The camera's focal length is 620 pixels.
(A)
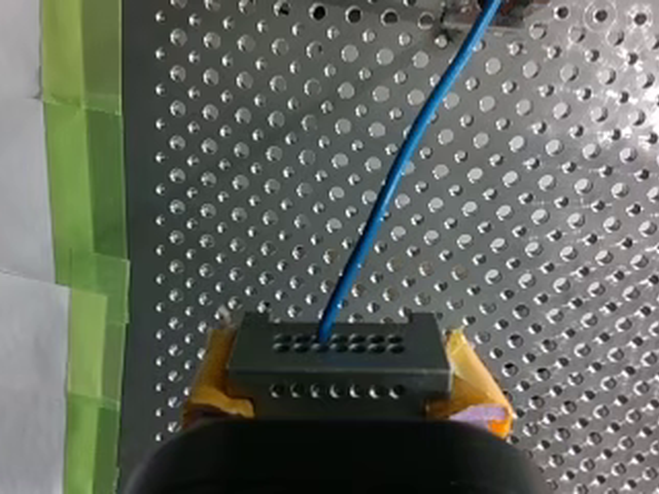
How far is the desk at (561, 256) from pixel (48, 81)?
~32.5 cm.
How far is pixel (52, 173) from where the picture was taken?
~39.6 cm.
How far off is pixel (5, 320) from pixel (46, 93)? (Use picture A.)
~16.3 cm.
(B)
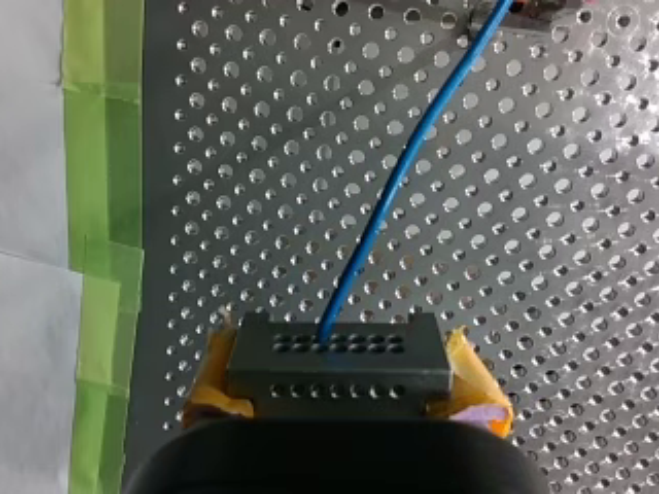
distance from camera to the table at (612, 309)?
~37.5 cm.
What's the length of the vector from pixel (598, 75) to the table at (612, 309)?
~13.8 cm.
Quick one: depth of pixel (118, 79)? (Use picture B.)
~37.9 cm.
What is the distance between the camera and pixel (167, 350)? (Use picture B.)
~42.8 cm.
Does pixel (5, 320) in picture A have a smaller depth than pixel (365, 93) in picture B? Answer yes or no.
No.
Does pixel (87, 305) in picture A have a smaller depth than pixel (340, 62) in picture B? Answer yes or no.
No.
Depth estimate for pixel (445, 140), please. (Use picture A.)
~36.0 cm.
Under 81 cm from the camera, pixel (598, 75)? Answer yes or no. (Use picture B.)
Yes.
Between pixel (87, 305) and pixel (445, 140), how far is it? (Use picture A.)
~25.8 cm.
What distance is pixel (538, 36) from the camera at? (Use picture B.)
~33.9 cm.
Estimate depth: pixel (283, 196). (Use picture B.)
~38.4 cm.
